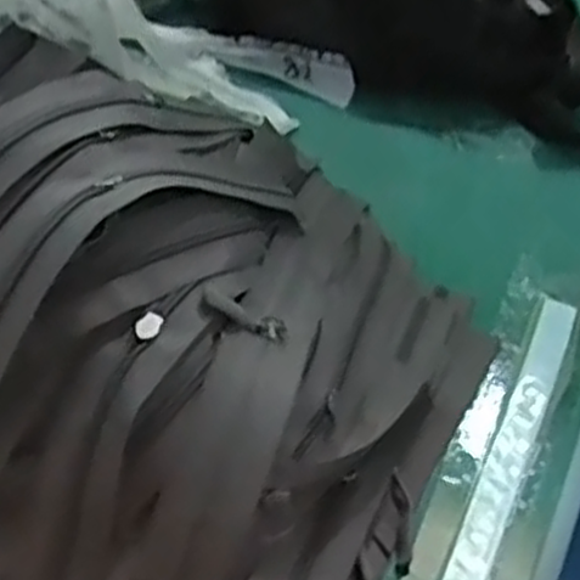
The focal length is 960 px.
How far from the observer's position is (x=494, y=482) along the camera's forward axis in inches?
18.31

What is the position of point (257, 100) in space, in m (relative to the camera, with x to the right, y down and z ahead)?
(-0.023, -0.132, 0.673)

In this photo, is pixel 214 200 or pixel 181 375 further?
pixel 214 200

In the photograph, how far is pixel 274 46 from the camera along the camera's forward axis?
0.703m

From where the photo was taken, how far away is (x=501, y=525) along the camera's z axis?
17.62 inches

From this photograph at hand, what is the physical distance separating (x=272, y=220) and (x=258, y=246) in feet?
0.085

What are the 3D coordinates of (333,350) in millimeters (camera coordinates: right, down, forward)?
(22, 31, 484)

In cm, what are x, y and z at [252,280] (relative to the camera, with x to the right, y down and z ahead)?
(-1.8, -0.5, 46.4)

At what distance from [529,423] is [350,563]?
5.06 inches

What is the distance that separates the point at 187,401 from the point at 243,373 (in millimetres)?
30

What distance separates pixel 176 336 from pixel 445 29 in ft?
1.277

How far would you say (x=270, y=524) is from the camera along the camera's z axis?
42.1 centimetres

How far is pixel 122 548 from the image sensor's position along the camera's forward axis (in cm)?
39.9

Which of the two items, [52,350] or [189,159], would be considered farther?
[189,159]

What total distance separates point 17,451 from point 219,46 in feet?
1.307

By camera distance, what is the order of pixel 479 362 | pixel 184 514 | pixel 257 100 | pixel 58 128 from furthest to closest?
pixel 257 100
pixel 479 362
pixel 58 128
pixel 184 514

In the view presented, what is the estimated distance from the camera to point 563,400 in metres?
0.505

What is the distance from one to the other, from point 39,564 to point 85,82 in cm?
23.5

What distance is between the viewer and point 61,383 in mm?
408

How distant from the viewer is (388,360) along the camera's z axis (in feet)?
1.705

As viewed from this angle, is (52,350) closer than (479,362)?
Yes

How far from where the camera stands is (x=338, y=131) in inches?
26.87

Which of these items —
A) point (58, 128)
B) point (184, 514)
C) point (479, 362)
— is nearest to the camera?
point (184, 514)
